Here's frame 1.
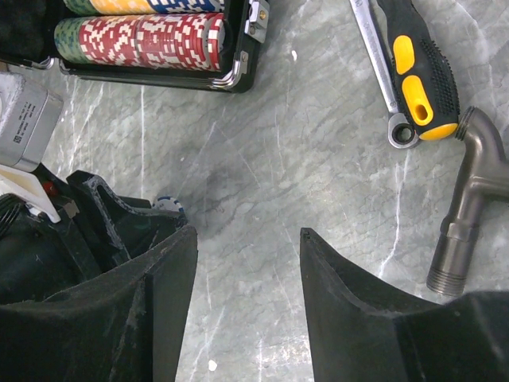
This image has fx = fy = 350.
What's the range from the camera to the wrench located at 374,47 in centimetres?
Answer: 22.4 centimetres
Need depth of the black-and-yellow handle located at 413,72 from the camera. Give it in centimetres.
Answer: 19.0 centimetres
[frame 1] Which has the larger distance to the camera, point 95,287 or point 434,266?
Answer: point 434,266
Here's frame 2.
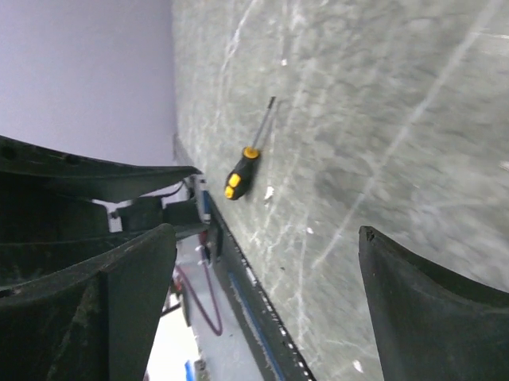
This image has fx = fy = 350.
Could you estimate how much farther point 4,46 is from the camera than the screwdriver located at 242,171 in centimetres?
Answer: 26.9 centimetres
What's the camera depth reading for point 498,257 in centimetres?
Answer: 13.6 centimetres
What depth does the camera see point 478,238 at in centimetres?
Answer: 14.3 centimetres
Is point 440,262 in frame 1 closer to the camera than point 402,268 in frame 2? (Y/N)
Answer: N
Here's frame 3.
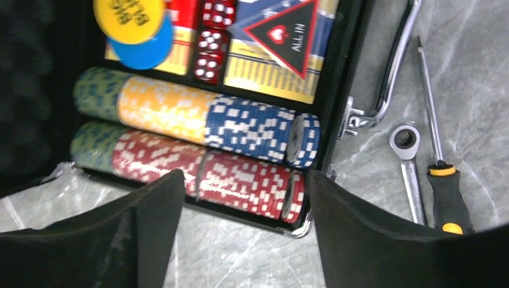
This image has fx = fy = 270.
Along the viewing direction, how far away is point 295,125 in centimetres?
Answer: 19.0 centimetres
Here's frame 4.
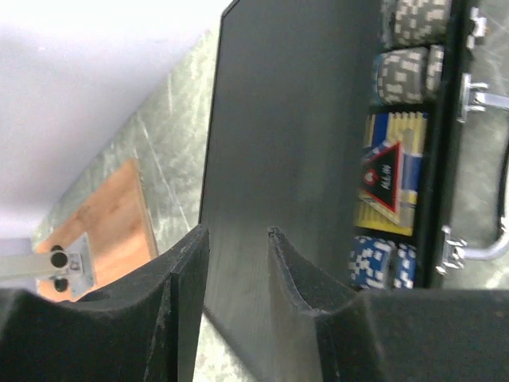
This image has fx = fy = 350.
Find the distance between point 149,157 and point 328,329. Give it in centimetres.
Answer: 51.7 centimetres
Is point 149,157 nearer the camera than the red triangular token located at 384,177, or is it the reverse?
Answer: the red triangular token located at 384,177
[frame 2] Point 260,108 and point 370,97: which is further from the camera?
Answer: point 260,108
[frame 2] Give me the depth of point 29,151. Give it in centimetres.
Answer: 20.3 centimetres
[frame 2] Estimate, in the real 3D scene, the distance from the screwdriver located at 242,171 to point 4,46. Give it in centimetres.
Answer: 56.4 centimetres
